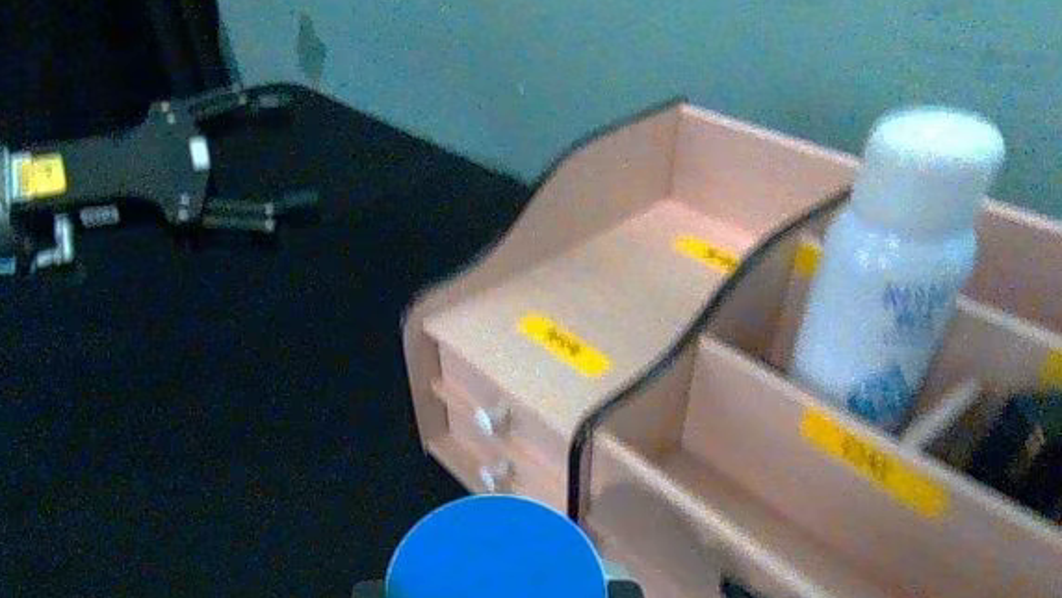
From end to end, how long is the bottle?
A) 10.0 cm
B) 19.1 cm
A
distance from camera to the bottle?
A) 22.2 cm
B) 46.1 cm
A
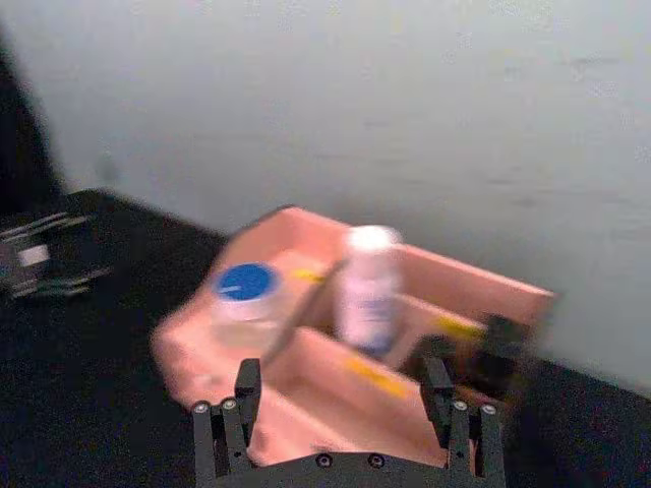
distance from camera to the bottle at 369,284?
A) 28.4 cm
B) 14.0 cm
C) 6.9 cm
A
